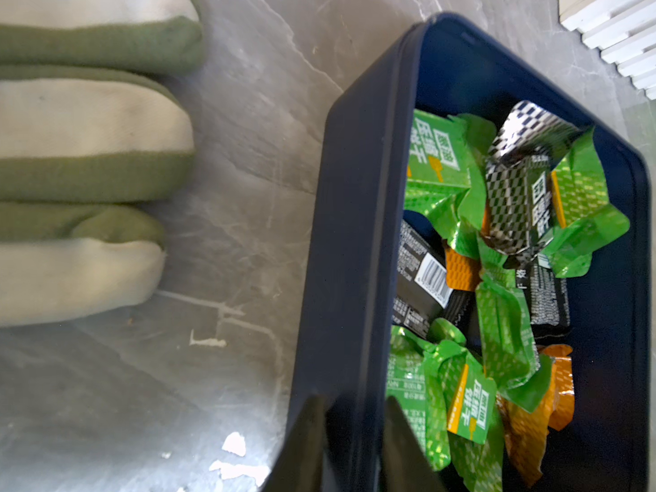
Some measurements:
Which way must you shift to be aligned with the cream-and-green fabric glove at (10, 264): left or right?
The cream-and-green fabric glove at (10, 264)? left.
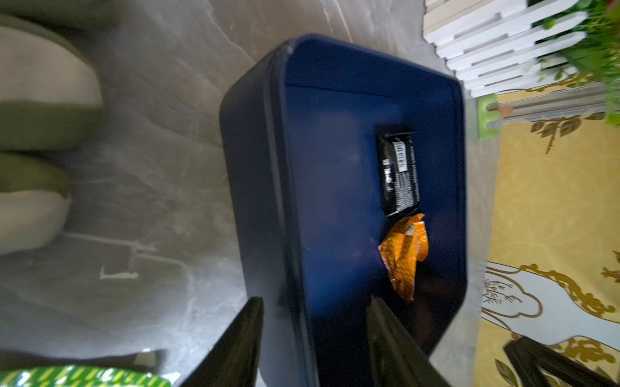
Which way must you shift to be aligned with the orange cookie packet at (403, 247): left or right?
The orange cookie packet at (403, 247)? right.
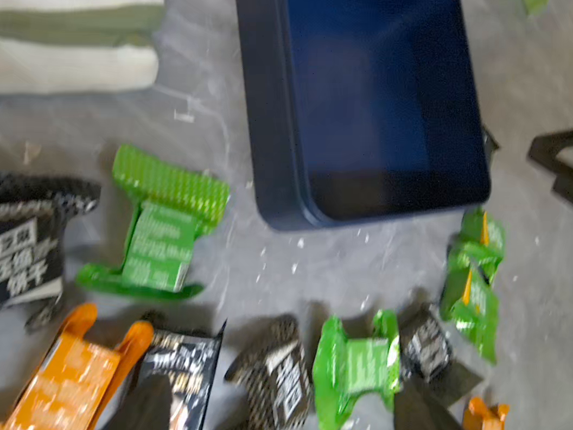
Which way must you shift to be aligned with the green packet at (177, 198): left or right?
The green packet at (177, 198)? left.
